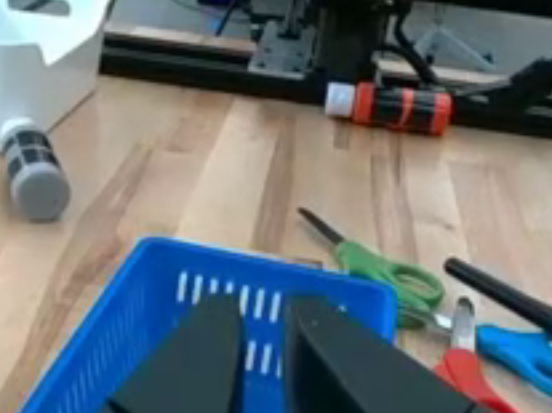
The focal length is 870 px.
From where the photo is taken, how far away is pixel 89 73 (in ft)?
2.260

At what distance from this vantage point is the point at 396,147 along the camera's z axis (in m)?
0.694

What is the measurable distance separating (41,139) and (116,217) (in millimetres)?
74

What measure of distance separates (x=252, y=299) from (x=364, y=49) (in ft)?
1.349

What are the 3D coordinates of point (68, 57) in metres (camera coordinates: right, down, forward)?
(-0.154, -0.110, 0.619)

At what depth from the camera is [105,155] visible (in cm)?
60.4

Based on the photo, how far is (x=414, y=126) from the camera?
2.382 feet

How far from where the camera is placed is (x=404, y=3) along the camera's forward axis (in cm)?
74.4

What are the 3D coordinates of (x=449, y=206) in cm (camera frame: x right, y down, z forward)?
(11.5, -0.1, 60.4)

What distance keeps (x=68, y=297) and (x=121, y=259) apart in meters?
0.049

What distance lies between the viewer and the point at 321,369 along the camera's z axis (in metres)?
0.089

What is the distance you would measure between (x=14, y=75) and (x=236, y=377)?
20.32 inches

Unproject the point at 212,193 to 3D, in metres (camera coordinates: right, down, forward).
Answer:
(-0.044, -0.009, 0.572)

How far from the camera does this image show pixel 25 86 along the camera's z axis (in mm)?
569

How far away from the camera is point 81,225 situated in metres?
0.509

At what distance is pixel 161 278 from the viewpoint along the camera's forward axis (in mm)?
380

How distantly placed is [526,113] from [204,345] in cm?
71.0

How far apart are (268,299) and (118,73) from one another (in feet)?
1.444
